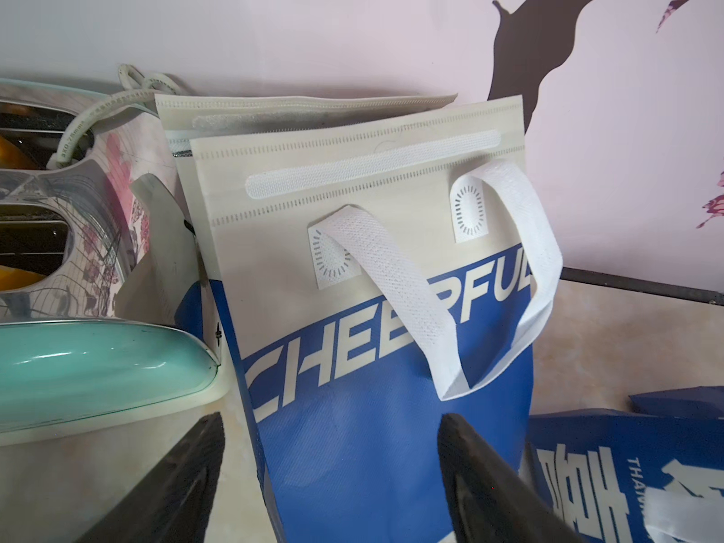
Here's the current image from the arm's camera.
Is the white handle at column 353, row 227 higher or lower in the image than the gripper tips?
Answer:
higher
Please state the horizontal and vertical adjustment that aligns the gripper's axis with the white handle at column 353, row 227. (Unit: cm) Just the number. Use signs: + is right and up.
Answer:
[+1.1, +3.9]
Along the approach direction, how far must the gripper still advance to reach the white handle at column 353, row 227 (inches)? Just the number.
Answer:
2.6
